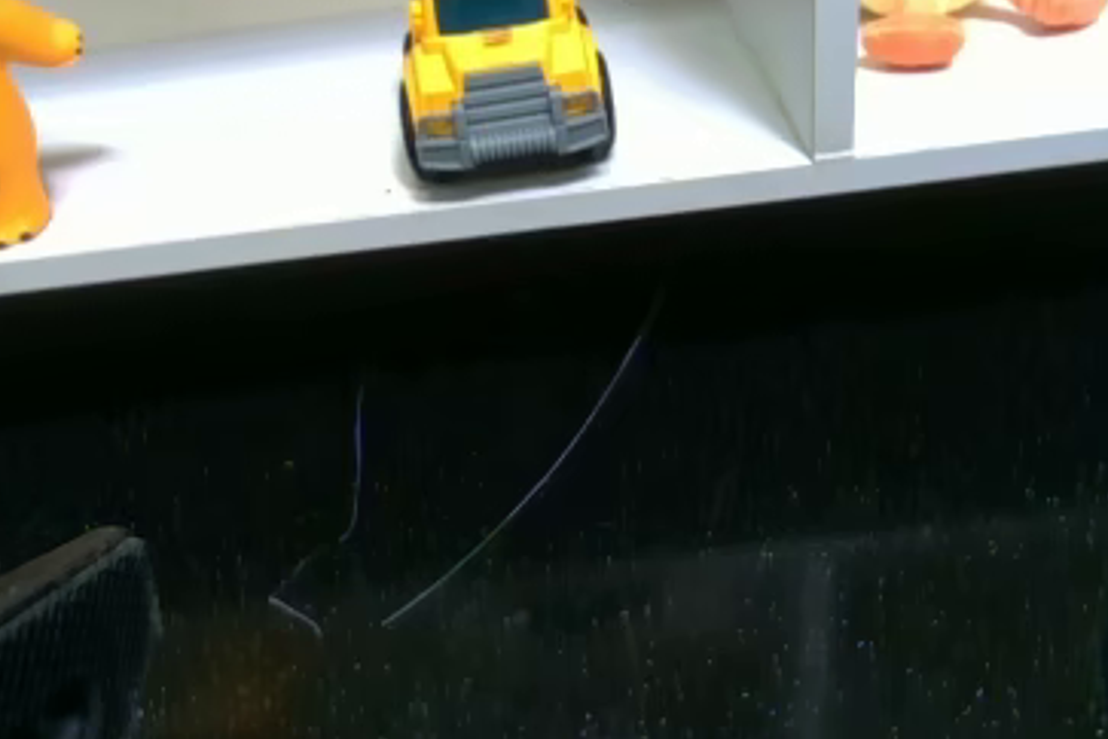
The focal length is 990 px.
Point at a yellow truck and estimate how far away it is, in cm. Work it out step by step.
Location: (508, 90)
Endpoints: (405, 44), (584, 20)
Size in the image = √((584 − 405)² + (44 − 20)²) = 181 px
True size ≈ 5.3 cm
Distance = focal length × true size ÷ size in the image = 990 × 5.3 ÷ 181 = 29.0 cm
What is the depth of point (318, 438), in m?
0.370
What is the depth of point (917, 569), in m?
0.289
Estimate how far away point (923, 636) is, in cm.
27.0
